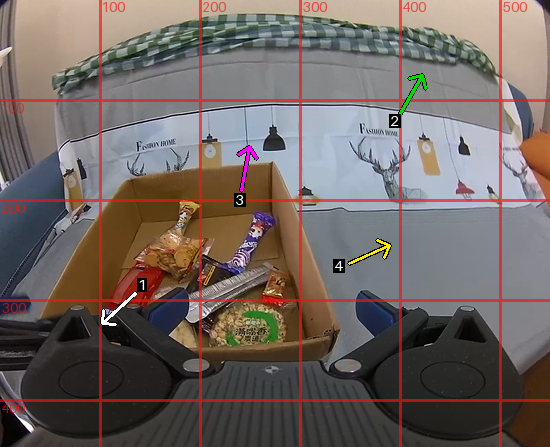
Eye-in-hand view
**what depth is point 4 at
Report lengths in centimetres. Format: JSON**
{"estimate_cm": 43.5}

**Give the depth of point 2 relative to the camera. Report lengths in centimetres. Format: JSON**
{"estimate_cm": 59.2}

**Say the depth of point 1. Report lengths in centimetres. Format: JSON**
{"estimate_cm": 7.5}

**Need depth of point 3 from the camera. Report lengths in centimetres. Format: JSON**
{"estimate_cm": 63.0}

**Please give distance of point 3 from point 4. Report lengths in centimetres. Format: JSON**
{"estimate_cm": 41.2}

